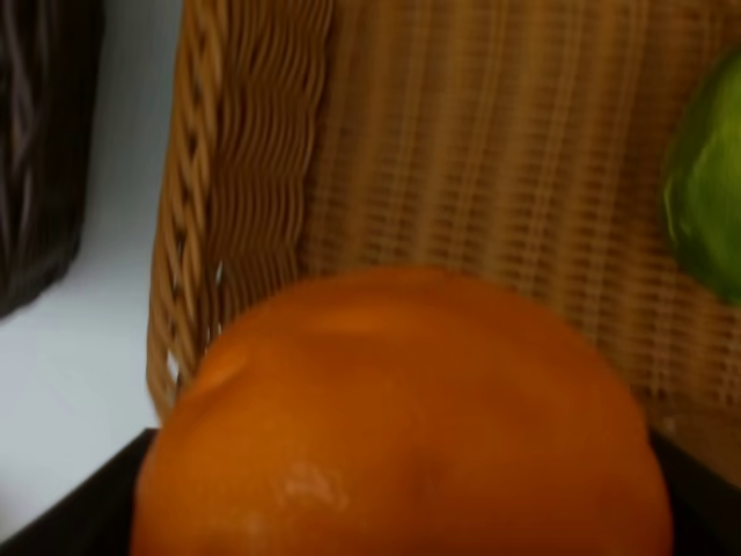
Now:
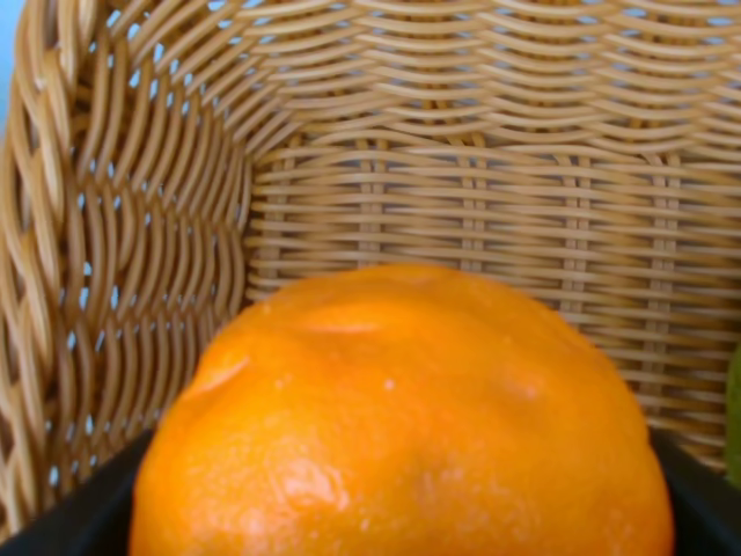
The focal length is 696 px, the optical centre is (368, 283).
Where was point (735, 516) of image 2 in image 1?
on the gripper
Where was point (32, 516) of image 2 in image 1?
on the gripper
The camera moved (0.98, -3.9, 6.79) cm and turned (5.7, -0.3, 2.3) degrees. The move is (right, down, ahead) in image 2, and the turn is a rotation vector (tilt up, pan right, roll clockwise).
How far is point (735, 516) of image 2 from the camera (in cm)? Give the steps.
In image 1: it moves with the camera, so can't triangulate
Estimated depth: about 9.0 cm
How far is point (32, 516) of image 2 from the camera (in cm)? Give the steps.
In image 1: it moves with the camera, so can't triangulate
Estimated depth: about 8.9 cm
